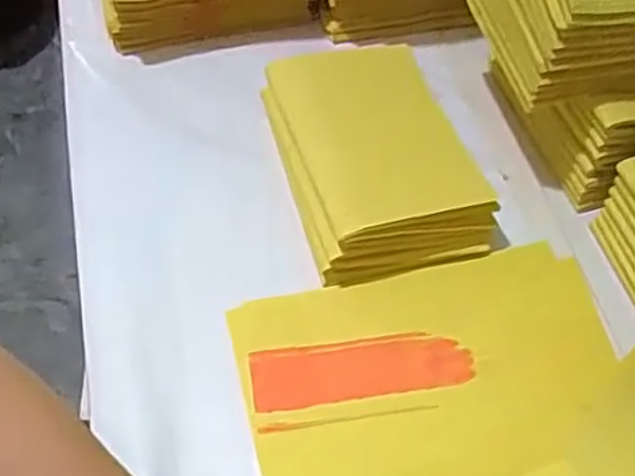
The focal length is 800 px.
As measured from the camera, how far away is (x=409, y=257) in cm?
52.3

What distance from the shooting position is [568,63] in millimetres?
483

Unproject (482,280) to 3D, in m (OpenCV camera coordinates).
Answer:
(0.109, 0.028, 0.528)

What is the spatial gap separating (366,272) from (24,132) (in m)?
1.55

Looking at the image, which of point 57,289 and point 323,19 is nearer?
point 323,19

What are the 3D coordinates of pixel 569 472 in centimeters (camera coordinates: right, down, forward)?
(12.9, 12.0, 40.6)

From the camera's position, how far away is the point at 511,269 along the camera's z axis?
1.755 feet

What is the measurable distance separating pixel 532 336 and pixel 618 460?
102mm

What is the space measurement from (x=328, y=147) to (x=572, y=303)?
19.9 centimetres

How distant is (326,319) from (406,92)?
18.7cm

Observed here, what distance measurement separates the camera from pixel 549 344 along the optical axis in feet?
1.64

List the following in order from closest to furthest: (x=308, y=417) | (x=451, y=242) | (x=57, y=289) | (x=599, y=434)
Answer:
(x=599, y=434)
(x=308, y=417)
(x=451, y=242)
(x=57, y=289)

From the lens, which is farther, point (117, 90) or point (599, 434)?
point (117, 90)

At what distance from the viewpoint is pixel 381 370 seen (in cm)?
49.3

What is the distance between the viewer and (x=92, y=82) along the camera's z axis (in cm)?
64.3

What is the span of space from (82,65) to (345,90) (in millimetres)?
224

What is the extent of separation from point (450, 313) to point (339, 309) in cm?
7.1

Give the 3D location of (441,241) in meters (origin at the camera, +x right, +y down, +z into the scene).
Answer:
(0.081, 0.002, 0.519)

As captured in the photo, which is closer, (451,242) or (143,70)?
(451,242)

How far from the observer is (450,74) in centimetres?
63.9

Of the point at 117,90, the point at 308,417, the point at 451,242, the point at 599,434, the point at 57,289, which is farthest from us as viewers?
the point at 57,289

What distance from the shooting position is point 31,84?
1.94 metres

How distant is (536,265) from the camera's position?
0.54m
